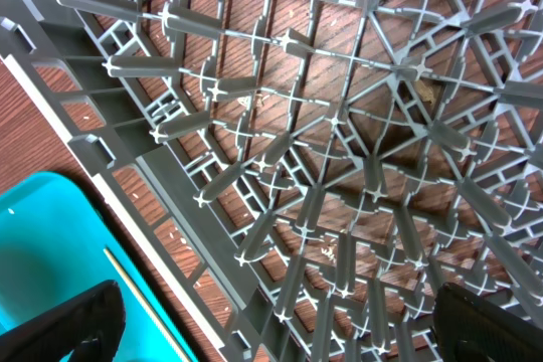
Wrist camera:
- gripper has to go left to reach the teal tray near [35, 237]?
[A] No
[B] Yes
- [B] Yes
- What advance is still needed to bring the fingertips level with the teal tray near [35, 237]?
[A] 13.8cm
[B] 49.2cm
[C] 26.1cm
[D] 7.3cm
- [C] 26.1cm
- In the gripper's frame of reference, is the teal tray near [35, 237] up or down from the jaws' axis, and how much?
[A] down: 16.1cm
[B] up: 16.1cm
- [A] down: 16.1cm
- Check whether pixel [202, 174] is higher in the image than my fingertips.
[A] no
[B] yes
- [B] yes
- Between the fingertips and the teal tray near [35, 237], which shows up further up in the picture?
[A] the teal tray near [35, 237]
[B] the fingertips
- [A] the teal tray near [35, 237]
